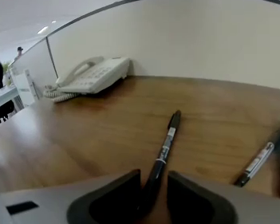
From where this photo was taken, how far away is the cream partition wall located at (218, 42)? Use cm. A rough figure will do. About 26 cm.
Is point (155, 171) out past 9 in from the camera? No.
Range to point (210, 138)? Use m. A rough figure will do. Maybe 0.14 m.
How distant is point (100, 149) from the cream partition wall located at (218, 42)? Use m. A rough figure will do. Roughly 0.38 m.
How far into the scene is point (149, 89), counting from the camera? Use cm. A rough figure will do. Roughly 31 cm.
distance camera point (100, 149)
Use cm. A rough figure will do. Looks like 16 cm.
